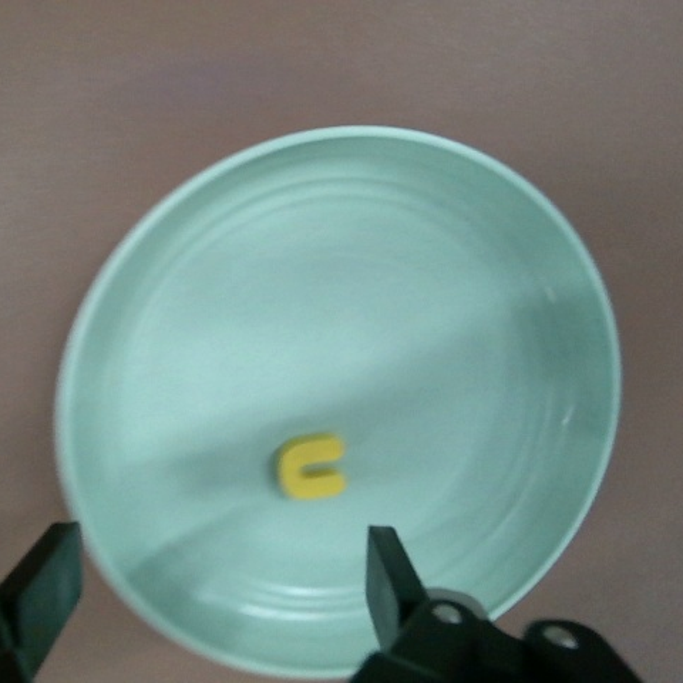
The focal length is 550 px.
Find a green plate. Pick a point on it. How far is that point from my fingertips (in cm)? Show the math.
Where the fingertips would meet: at (227, 544), depth ≈ 16.4 cm
Green plate: at (374, 272), depth ≈ 19.9 cm
Forward = object depth - fingertip depth = 19.9 - 16.4 = 3.5 cm
Right of the fingertips ≈ 5.1 cm
Down from the fingertips ≈ -8.6 cm
Straight-line distance = √(forward² + right² + down²) = √(3.5² + 5.1² + (-8.6)²) = 10.6 cm
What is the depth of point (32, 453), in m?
0.203
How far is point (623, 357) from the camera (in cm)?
22.5
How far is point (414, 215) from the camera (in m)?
0.193
